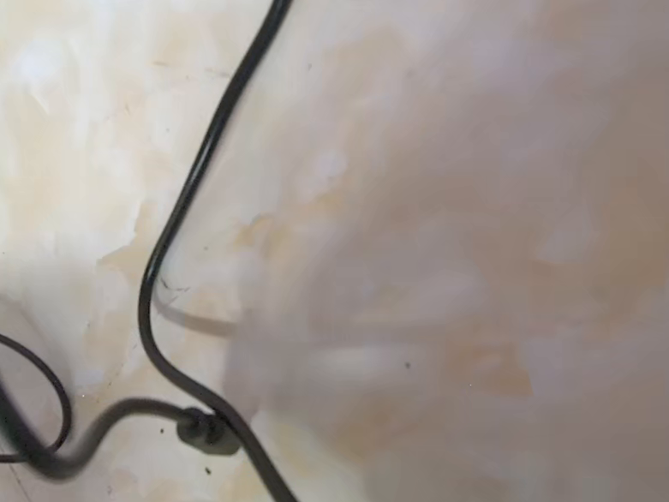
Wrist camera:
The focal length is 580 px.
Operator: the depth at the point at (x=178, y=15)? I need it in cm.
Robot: Looks like 12 centimeters.
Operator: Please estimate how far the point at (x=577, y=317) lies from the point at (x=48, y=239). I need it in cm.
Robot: I'd say 13 centimeters.
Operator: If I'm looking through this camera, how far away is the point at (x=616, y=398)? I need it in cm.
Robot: I'd say 9 centimeters.
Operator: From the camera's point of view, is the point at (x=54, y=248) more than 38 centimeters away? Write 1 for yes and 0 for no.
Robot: 0
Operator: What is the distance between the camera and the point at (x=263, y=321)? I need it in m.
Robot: About 0.12 meters from the camera.
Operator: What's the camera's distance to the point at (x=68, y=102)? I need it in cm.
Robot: I'd estimate 14 centimeters.
